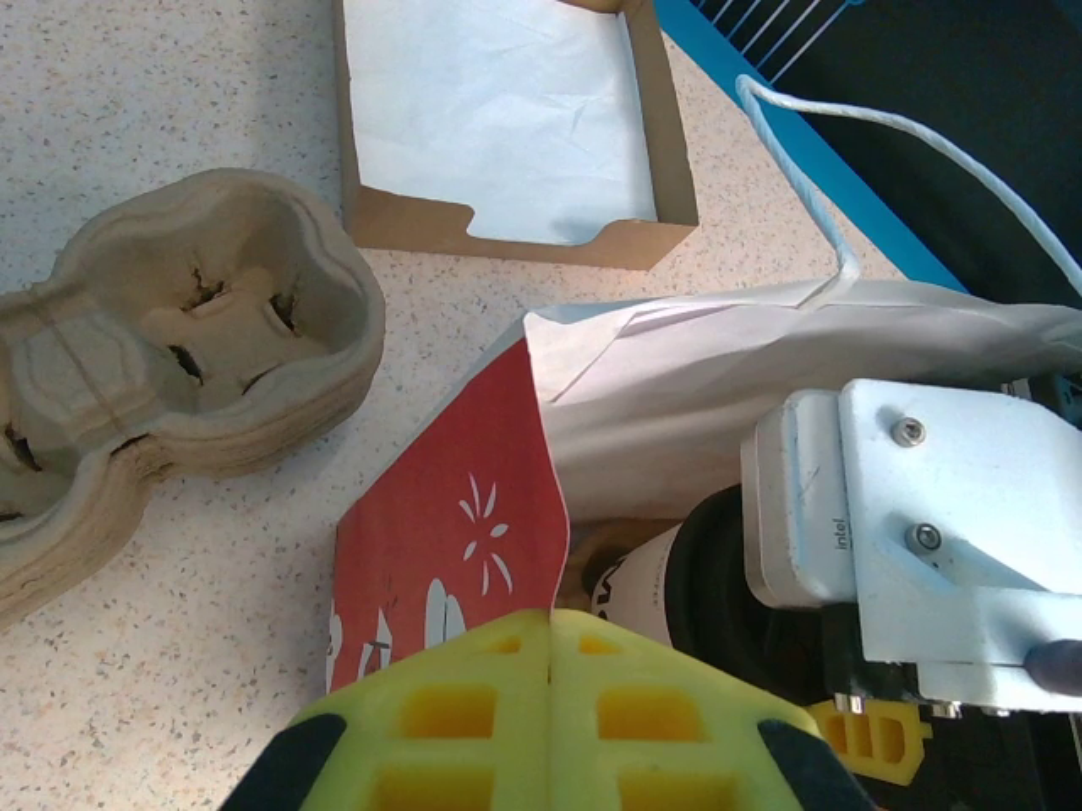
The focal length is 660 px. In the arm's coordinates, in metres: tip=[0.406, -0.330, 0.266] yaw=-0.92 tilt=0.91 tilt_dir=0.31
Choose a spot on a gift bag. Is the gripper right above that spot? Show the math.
Gift bag: at (442, 549)
Where the gripper would land: (341, 652)
Offset right in the picture ≈ -0.005 m (measured parallel to the ground, though from here the point appears right of the landing spot)
Offset up in the picture ≈ 0.020 m
Picture right, in the arm's axes = (cos(yaw), sin(yaw)) = (cos(-0.92), sin(-0.92)) = (0.606, -0.796)
Picture up, in the arm's axes = (-sin(yaw), cos(yaw)) = (0.796, 0.606)
Move = offset right × picture right + offset up × picture up = -0.005 × (0.606, -0.796) + 0.020 × (0.796, 0.606) = (0.013, 0.016) m
Goal = tip + move = (0.406, -0.330) + (0.013, 0.016) = (0.419, -0.314) m
Distance to move = √(0.013² + 0.016²) = 0.021 m
Lined up (within 0.02 m)? 0.021 ≥ 0.02, so no
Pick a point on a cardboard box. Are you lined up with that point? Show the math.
Cardboard box: at (389, 220)
Where the gripper would land: (341, 652)
Offset right in the picture ≈ -0.006 m (measured parallel to the ground, though from here the point appears right of the landing spot)
Offset up in the picture ≈ 0.215 m
Picture right, in the arm's axes = (cos(yaw), sin(yaw)) = (cos(-0.92), sin(-0.92)) = (0.606, -0.796)
Picture up, in the arm's axes = (-sin(yaw), cos(yaw)) = (0.796, 0.606)
Move = offset right × picture right + offset up × picture up = -0.006 × (0.606, -0.796) + 0.215 × (0.796, 0.606) = (0.168, 0.135) m
Goal = tip + move = (0.406, -0.330) + (0.168, 0.135) = (0.574, -0.195) m
Distance to move = √(0.168² + 0.135²) = 0.216 m
Lined up (within 0.02 m)? 0.216 ≥ 0.02, so no
